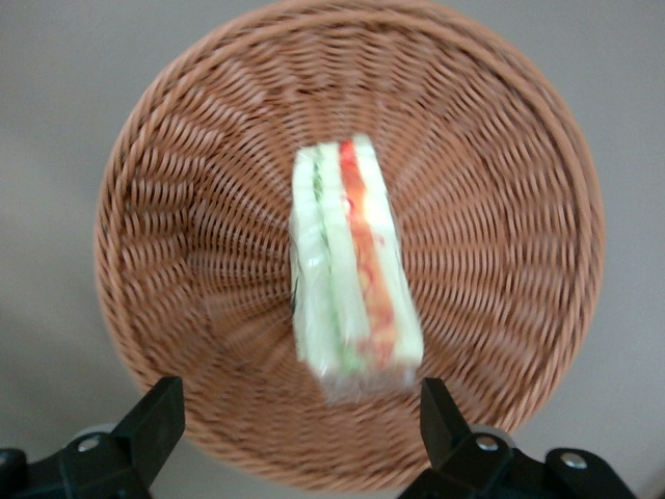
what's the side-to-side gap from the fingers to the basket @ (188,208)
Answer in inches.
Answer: It's 3.3 in left.
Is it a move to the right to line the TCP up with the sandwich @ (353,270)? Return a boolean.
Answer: True
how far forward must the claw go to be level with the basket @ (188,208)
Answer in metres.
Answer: About 0.115 m along the axis.
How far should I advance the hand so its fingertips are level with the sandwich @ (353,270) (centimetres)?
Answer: Estimated 2.5 cm.
